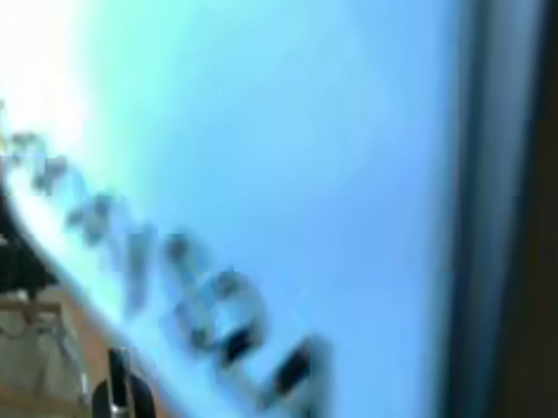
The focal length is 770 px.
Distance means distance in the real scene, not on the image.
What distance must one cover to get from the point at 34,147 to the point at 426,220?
5.3 centimetres

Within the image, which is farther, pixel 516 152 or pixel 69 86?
pixel 69 86

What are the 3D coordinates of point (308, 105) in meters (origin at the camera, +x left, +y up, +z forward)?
(-0.001, 0.005, 0.035)

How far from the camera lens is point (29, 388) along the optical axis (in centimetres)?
231.7

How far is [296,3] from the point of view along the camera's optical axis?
0.034m

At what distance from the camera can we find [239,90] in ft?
0.129

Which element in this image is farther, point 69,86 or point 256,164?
point 69,86

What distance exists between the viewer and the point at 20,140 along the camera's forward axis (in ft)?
0.255

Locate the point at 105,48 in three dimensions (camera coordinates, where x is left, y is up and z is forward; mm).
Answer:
(12, 11, 53)

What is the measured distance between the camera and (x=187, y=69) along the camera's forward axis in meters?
0.043

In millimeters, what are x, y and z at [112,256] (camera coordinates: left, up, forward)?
(14, -4, 62)

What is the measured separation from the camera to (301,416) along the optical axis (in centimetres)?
4.1

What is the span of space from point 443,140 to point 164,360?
34 mm

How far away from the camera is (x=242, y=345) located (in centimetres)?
4.6

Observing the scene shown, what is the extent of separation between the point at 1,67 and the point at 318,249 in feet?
0.175

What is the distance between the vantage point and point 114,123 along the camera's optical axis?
5.5cm

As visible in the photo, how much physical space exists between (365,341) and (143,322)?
0.028 metres

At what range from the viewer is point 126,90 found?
5.2 centimetres

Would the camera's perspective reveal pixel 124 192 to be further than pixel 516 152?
Yes
